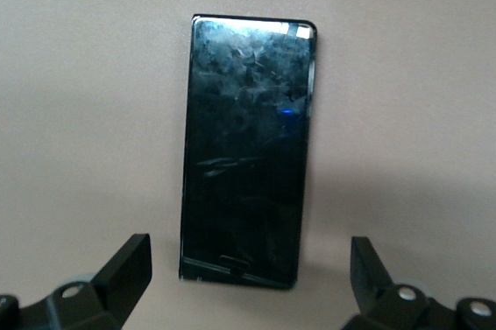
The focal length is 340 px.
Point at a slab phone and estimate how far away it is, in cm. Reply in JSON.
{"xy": [247, 151], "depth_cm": 19.2}
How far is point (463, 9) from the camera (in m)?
0.196
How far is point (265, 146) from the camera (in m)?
0.191
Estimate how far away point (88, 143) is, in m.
0.216
